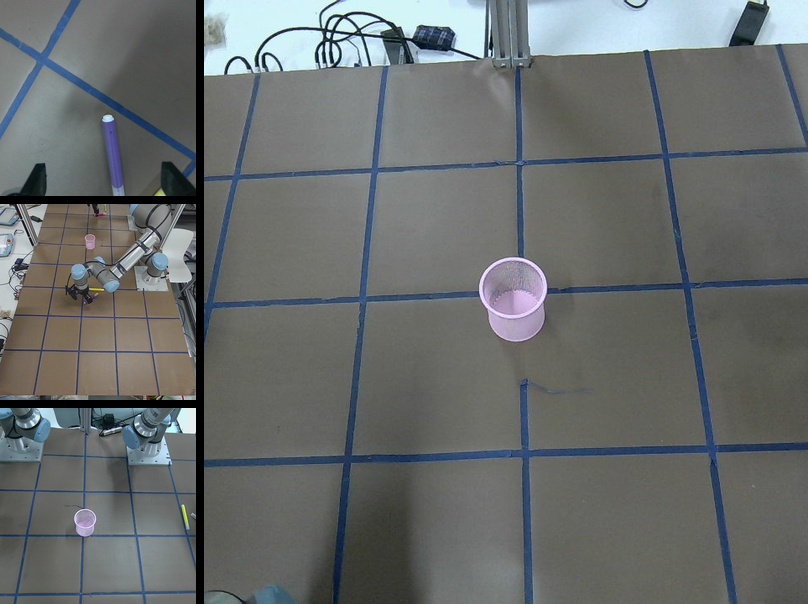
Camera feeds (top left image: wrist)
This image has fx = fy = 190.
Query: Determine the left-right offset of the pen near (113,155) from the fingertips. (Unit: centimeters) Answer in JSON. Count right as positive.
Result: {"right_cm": 2.1}
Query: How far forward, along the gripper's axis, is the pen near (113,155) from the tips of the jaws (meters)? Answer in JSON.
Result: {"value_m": 0.083}
